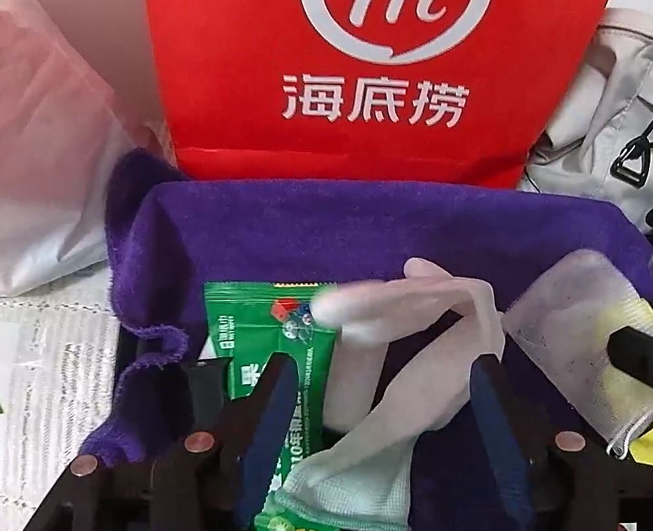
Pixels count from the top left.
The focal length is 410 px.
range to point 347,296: 16.1 centimeters.
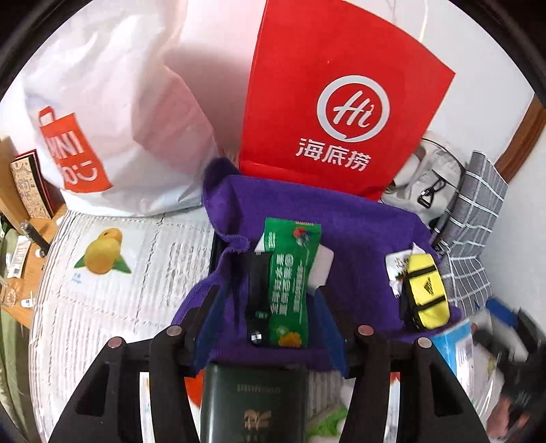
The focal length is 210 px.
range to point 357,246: 27.5 centimeters.
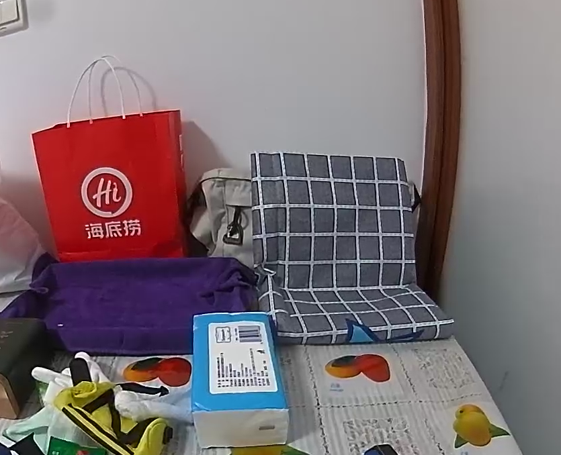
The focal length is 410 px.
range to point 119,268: 65.0 centimeters.
